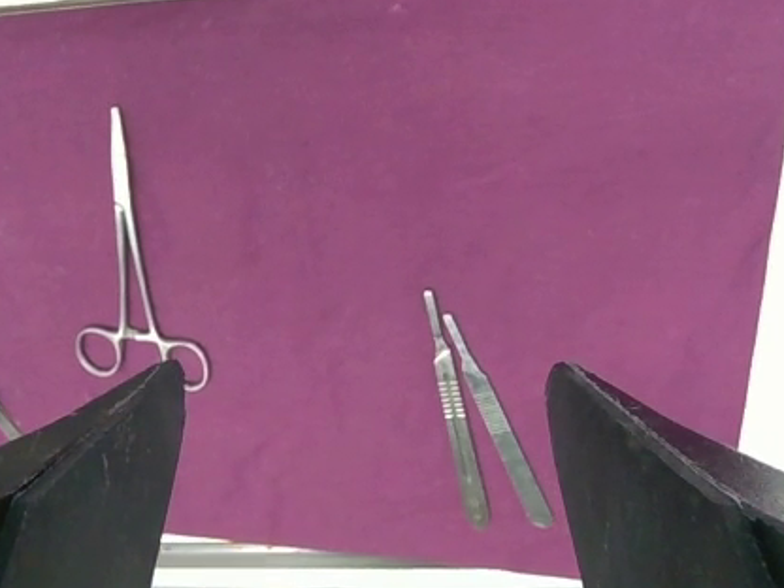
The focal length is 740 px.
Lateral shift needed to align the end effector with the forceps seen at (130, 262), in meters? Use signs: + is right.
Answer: -0.111
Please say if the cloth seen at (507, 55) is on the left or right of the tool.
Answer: right
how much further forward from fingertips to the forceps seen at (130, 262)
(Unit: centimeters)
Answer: 15.0
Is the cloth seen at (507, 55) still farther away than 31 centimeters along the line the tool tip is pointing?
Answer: Nope.
